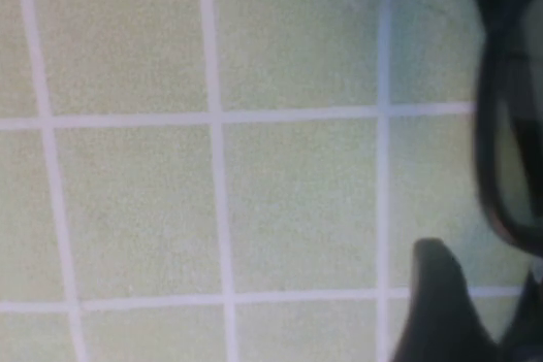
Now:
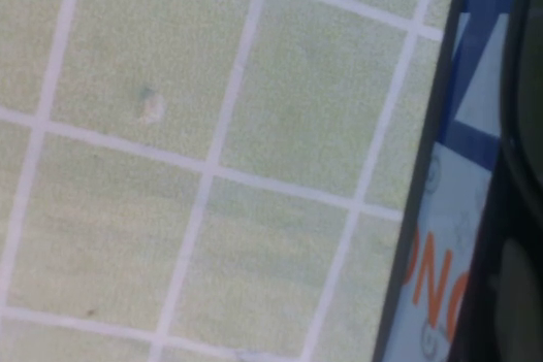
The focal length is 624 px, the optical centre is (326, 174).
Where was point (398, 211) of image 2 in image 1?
out of view
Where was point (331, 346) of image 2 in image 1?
out of view
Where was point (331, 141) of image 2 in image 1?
out of view
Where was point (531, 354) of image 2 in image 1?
on the gripper
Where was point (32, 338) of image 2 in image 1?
out of view
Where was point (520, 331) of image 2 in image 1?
on the gripper
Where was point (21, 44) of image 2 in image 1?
out of view
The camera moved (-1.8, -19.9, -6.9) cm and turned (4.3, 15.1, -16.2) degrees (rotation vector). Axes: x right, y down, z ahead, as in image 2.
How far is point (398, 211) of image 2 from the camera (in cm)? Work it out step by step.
Same point in image 1: out of view, so can't triangulate
Depth ~ 16.8 cm
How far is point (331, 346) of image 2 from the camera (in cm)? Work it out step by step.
Same point in image 1: out of view, so can't triangulate
Depth ~ 17.3 cm
